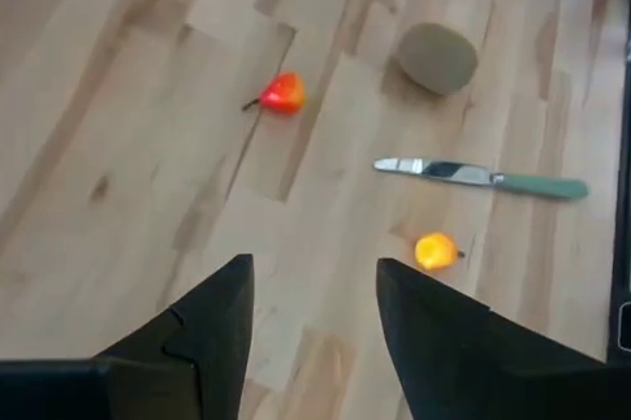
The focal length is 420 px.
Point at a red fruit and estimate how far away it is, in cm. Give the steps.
Position in the image: (281, 92)
Edge pixels: (266, 87), (290, 114)
Size in pixels = √((290 - 266)² + (114 - 87)²) = 36 px
True size ≈ 2.9 cm
Distance from the camera = focal length × true size / size in pixels = 420 × 2.9 / 36 = 33.8 cm
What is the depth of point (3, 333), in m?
0.26
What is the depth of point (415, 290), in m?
0.09
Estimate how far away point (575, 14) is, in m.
0.48
